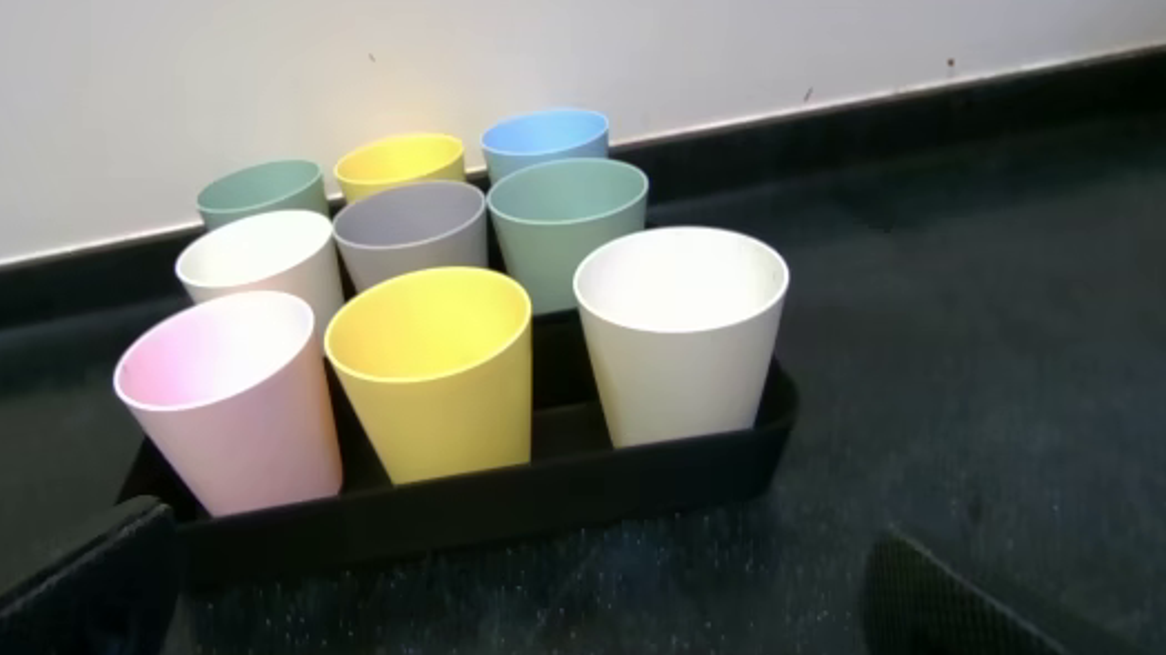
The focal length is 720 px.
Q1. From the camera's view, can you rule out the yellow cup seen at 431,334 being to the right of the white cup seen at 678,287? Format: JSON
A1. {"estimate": "yes"}

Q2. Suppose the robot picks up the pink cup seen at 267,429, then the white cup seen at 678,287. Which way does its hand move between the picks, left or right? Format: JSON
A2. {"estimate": "right"}

